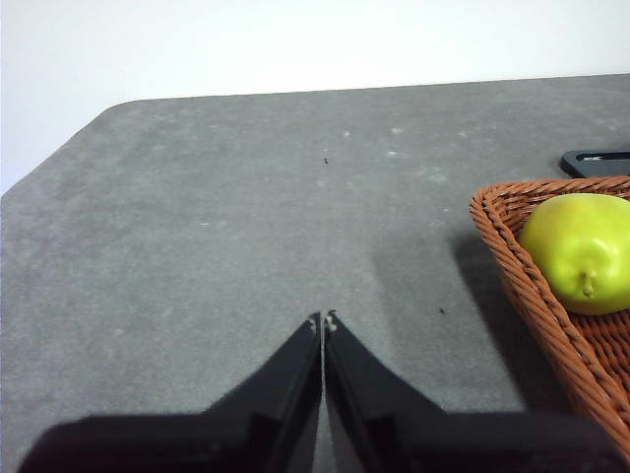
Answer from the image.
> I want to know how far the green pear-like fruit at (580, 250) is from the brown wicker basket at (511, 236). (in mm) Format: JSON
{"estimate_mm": 35}
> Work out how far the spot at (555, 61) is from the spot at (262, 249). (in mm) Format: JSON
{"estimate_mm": 640}
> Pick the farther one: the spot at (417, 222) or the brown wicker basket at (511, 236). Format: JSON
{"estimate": "spot at (417, 222)"}
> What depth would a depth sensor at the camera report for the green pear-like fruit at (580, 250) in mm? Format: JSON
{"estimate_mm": 233}
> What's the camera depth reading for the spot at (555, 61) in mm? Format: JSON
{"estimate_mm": 735}
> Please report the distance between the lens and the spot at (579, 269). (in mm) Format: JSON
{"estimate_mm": 233}
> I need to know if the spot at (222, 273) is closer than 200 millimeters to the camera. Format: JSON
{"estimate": false}
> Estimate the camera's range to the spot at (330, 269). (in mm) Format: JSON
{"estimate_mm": 342}
